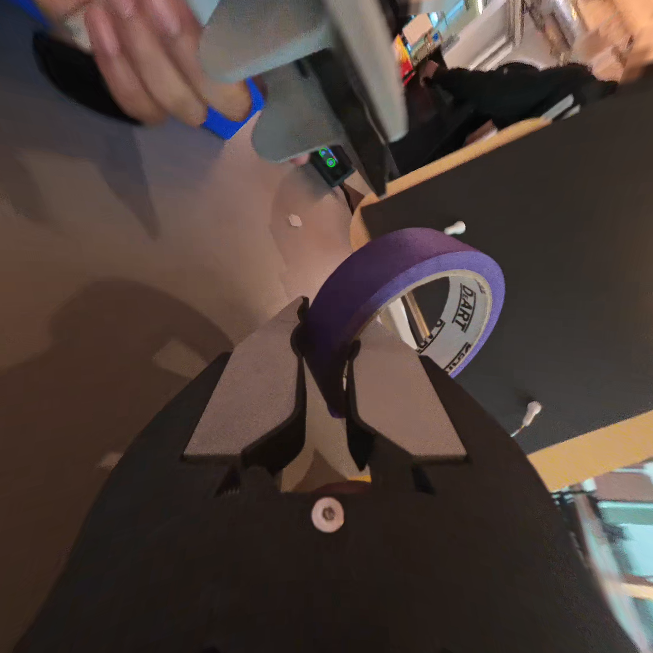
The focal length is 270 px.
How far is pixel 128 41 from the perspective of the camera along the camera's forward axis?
133 mm

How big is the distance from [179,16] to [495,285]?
0.595ft

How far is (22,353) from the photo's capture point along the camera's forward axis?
0.417 ft

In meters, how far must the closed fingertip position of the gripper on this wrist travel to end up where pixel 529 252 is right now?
0.230

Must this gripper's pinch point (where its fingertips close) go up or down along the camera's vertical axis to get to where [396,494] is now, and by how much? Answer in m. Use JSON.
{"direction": "down", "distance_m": 0.047}

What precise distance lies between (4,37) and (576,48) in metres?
6.416

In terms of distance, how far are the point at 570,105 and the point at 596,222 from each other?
126.5cm

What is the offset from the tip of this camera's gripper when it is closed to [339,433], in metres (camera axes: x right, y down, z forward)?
(0.013, 0.122, 0.123)

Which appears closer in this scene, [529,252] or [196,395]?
[196,395]

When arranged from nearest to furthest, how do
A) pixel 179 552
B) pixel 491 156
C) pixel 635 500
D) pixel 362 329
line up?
1. pixel 179 552
2. pixel 362 329
3. pixel 491 156
4. pixel 635 500

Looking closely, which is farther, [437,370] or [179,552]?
[437,370]

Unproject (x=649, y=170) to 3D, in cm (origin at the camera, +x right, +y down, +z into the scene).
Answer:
(30.7, -14.8, 26.0)

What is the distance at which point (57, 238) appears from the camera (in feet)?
0.499

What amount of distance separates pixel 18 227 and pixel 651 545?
21.864ft

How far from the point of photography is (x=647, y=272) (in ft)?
0.854

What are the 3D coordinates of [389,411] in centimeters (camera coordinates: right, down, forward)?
(1.7, 2.3, 7.4)

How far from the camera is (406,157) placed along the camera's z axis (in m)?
1.425

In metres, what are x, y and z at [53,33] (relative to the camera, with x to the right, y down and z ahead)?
(-0.189, -0.203, 0.190)

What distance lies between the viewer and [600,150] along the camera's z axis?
259 millimetres

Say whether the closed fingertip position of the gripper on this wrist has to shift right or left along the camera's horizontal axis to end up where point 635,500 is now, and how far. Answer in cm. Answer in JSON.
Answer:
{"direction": "right", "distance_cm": 205.4}

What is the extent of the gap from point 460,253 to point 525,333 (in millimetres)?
223

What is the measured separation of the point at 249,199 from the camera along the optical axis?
291 millimetres

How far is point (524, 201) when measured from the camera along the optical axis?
0.857 ft

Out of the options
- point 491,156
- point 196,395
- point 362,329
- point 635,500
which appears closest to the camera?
point 196,395

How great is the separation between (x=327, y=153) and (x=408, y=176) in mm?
210

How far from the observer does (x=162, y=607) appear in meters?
0.040

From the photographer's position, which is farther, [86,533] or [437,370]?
[437,370]
